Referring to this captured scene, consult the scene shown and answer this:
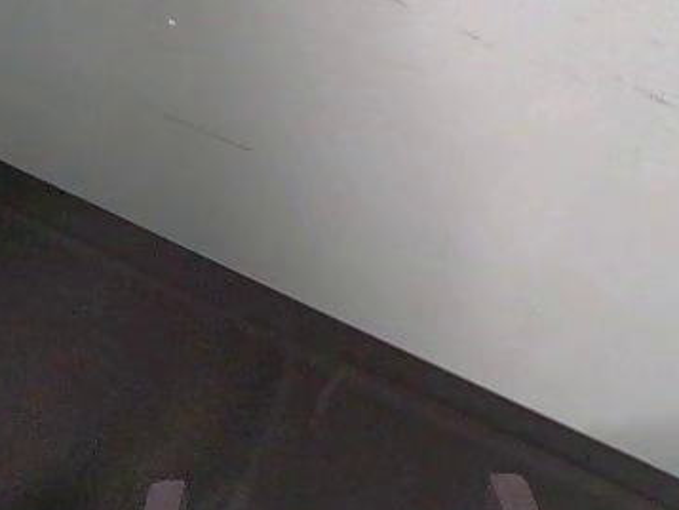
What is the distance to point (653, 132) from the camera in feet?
2.081

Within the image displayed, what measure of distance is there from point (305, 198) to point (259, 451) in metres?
0.433

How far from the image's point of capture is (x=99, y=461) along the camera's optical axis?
297 millimetres

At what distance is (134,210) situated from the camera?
0.791 metres

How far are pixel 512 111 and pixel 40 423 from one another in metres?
0.487

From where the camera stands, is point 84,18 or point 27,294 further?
point 84,18

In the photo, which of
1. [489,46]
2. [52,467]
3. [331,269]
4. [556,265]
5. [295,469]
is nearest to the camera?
[52,467]

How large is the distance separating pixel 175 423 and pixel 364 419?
3.67 inches

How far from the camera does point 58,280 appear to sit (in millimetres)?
372

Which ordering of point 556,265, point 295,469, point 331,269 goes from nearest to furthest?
point 295,469, point 556,265, point 331,269

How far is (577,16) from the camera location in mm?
613

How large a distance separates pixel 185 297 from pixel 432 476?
155 mm

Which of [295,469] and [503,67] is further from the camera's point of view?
[503,67]

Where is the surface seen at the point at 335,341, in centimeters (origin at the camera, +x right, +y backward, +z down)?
(-0.3, -41.3, 4.7)

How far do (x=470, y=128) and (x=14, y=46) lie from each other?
1.551ft

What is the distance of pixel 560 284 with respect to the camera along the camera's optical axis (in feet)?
2.326

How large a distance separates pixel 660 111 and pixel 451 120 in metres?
0.169

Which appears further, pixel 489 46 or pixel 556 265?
pixel 556 265

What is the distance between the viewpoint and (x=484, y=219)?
702 millimetres

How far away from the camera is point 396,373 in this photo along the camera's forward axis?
1.333ft

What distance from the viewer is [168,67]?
0.717 metres

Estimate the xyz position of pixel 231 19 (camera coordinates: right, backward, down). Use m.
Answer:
(-0.101, -0.682, -0.218)

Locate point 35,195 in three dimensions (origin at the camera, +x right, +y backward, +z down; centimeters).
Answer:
(-17.7, -42.3, -3.5)
